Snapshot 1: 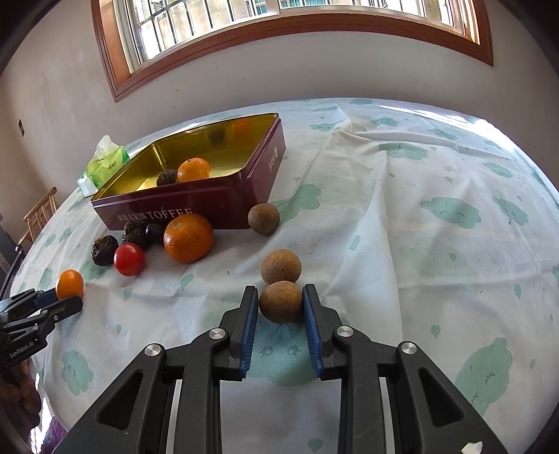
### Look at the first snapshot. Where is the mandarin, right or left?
left

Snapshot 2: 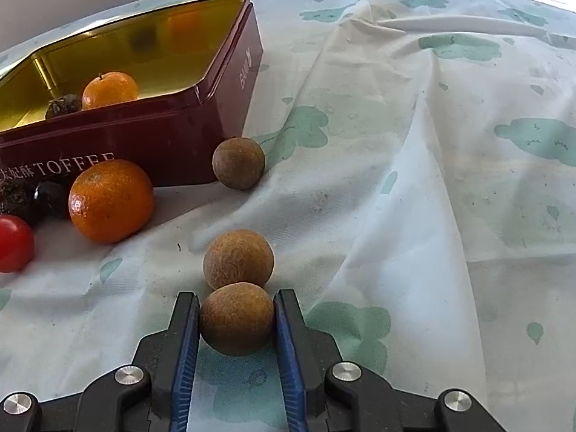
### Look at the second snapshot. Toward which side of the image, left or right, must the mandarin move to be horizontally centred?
right

